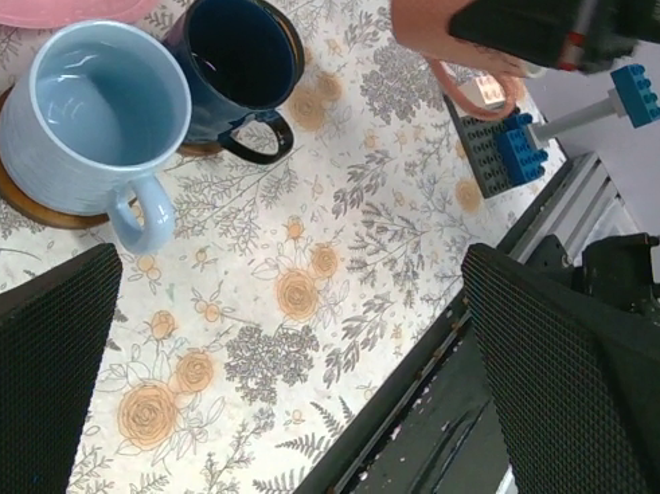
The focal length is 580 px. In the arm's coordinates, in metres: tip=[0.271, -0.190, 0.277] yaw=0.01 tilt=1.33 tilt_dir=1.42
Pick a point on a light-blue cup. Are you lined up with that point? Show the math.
Light-blue cup: at (100, 105)
Where the gripper would land if it went straight down: (51, 351)
Offset right in the picture: about 0.000 m
Offset up in the picture: about 0.162 m
Picture right, in the arm's axes = (cos(yaw), sin(yaw)) = (cos(0.01), sin(0.01)) = (1.000, 0.010)
Picture up, in the arm's axes = (-sin(yaw), cos(yaw)) = (-0.010, 1.000)
Move = offset right * picture right + offset up * picture up = 0.000 * (1.000, 0.010) + 0.162 * (-0.010, 1.000) = (-0.002, 0.162) m
New position = tip + move = (0.271, -0.190) + (-0.002, 0.162) = (0.269, -0.028) m
Length of the move = sqrt((-0.002)^2 + 0.162^2) = 0.162 m
Lined up (within 0.02 m)? 0.162 >= 0.02, so no
